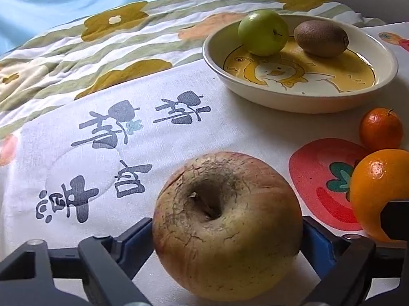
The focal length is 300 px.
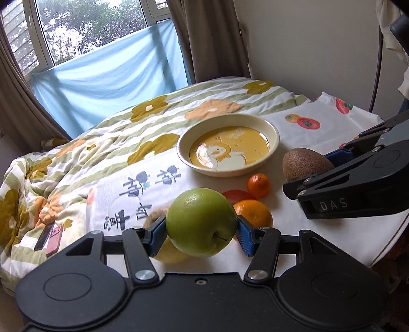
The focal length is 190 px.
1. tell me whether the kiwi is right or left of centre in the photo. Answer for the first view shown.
right
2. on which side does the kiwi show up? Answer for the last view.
right
